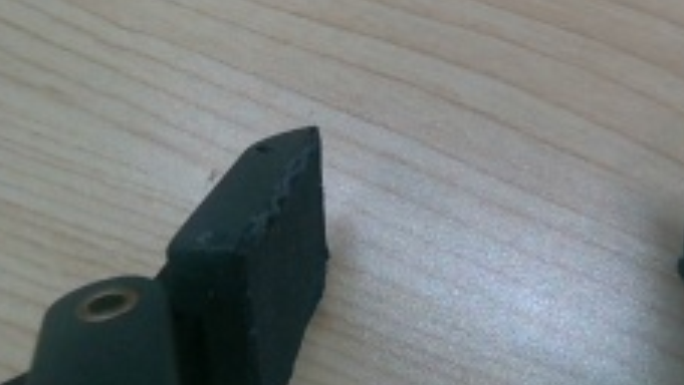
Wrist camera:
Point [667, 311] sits 9.9 centimeters from the camera.
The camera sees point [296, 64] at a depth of 13.1 centimeters.
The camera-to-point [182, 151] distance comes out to 12.7 centimeters.
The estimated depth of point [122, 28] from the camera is 14.2 centimeters.
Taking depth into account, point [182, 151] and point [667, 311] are 8.9 centimeters apart.
